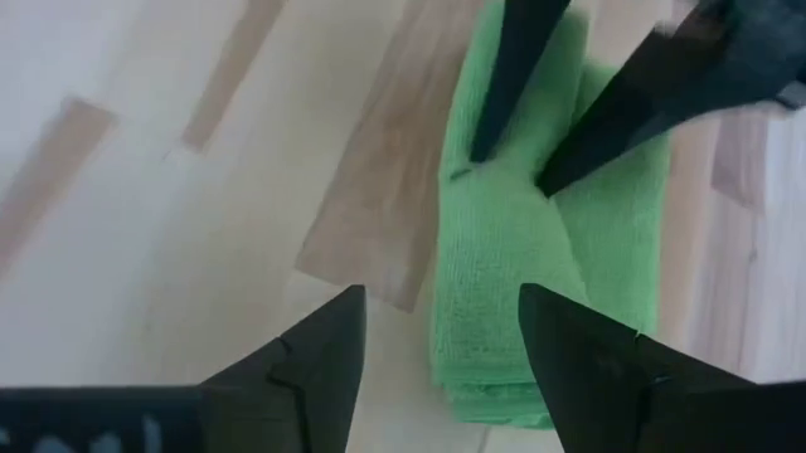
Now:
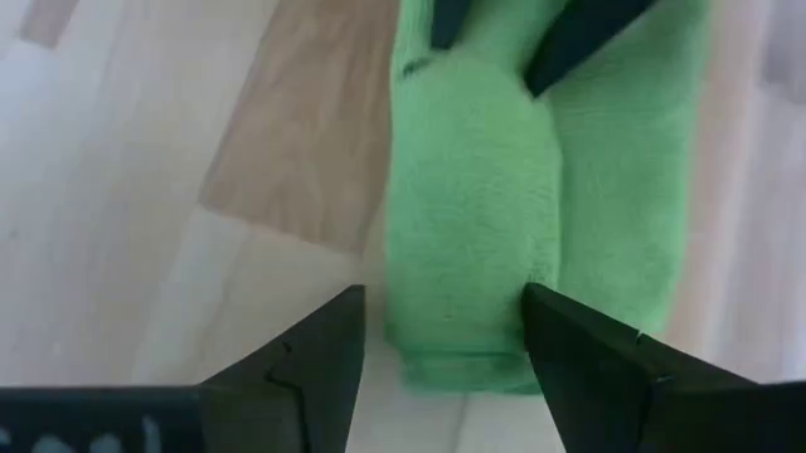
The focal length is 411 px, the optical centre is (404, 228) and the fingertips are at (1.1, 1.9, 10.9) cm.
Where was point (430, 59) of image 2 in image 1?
[470, 169]
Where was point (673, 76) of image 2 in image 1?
[643, 190]
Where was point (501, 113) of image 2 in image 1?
[521, 209]
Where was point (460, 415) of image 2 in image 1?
[481, 445]
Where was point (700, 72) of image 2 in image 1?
[664, 185]
